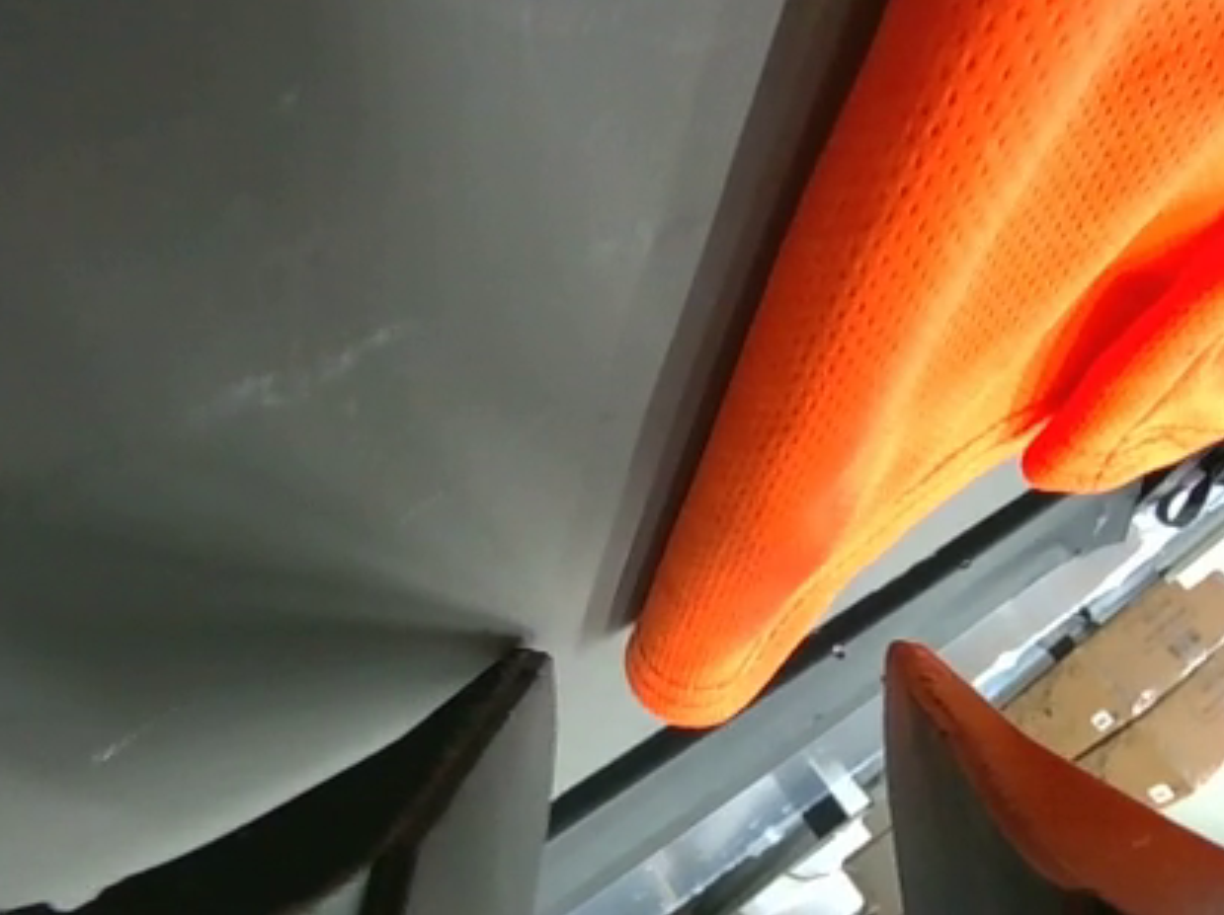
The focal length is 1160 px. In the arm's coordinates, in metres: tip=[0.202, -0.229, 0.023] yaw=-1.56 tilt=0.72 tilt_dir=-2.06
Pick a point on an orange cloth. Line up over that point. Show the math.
Orange cloth: pixel (1219, 81)
Where the gripper would land: (706, 661)
Offset right in the picture ≈ 0.061 m
Offset up in the picture ≈ 0.063 m
Picture right, in the arm's axes = (cos(yaw), sin(yaw)) = (cos(-1.56), sin(-1.56)) = (0.011, -1.000)
Picture up, in the arm's axes = (-sin(yaw), cos(yaw)) = (1.000, 0.011)
Move = offset right × picture right + offset up × picture up = 0.061 × (0.011, -1.000) + 0.063 × (1.000, 0.011) = (0.064, -0.060) m
Goal = tip + move = (0.202, -0.229) + (0.064, -0.060) = (0.266, -0.289) m
Distance to move = √(0.064² + (-0.060)²) = 0.088 m
Already lined up (within 0.02 m)? 0.088 ≥ 0.02, so no
